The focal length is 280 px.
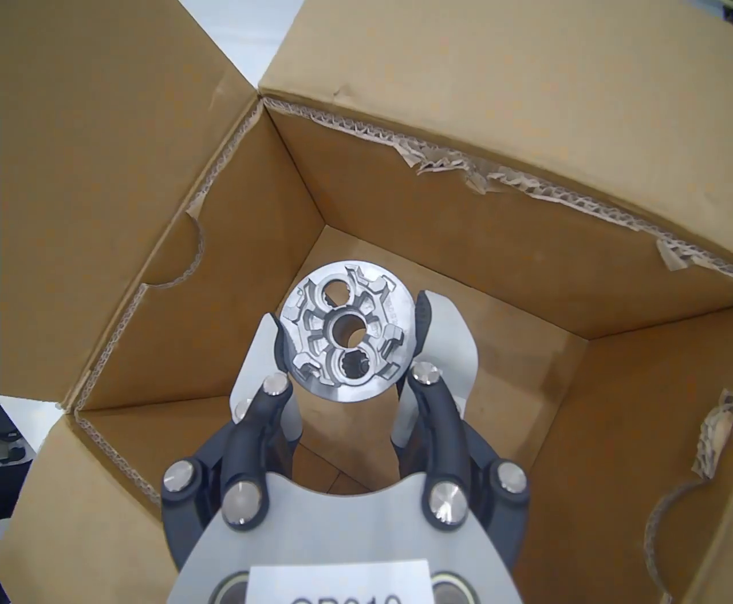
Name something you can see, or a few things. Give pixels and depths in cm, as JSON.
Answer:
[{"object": "open brown cardboard box", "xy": [458, 239], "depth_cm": 21.2}]

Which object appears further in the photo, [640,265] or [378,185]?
[378,185]

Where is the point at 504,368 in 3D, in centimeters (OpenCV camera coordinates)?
(13.8, 6.0, 26.1)

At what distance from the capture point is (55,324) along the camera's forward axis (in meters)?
0.14

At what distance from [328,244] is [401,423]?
0.846 ft

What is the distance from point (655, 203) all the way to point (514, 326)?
16.8 cm

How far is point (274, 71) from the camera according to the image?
17.0cm

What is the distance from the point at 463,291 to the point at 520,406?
117 mm

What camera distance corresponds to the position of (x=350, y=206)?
253 mm

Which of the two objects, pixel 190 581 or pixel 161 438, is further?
pixel 161 438

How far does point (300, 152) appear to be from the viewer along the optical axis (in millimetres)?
211

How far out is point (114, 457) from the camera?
5.74 inches

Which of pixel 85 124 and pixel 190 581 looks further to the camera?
pixel 85 124

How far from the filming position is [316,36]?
16.3 centimetres

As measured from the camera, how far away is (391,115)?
14.7 centimetres

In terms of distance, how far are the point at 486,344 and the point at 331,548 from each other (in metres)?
0.25

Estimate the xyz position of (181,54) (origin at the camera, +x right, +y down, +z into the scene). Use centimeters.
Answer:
(-9.4, -13.5, 13.5)

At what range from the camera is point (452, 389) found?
0.09 m
